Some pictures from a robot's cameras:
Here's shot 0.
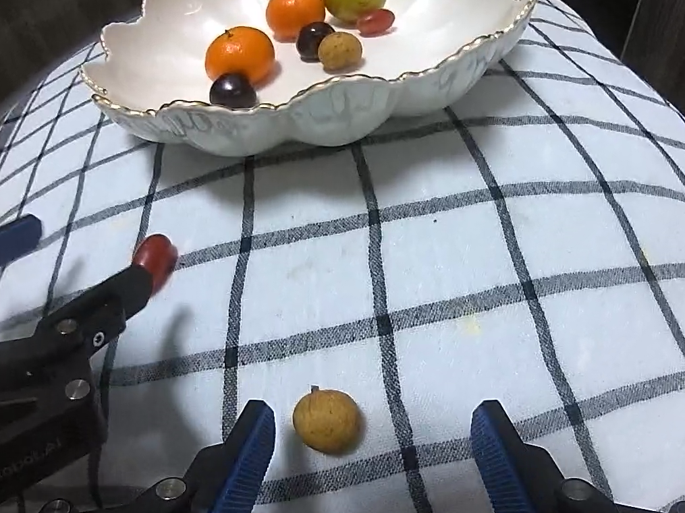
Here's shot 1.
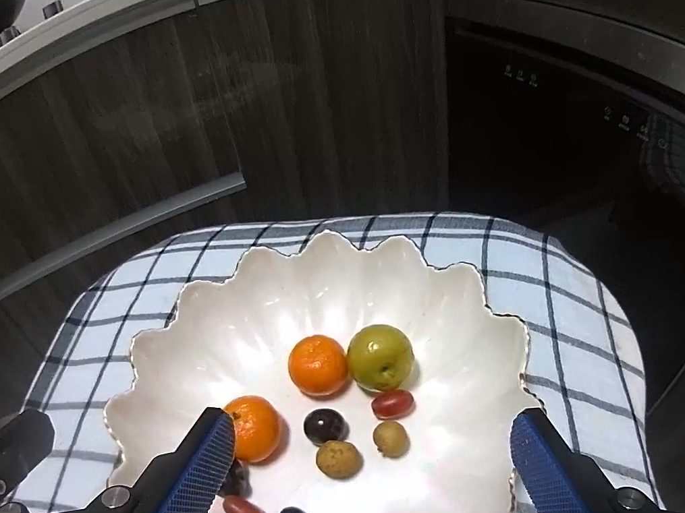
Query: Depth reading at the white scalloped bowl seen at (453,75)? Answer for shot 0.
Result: Roughly 0.155 metres.
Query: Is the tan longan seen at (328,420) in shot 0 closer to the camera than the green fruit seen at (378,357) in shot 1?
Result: Yes.
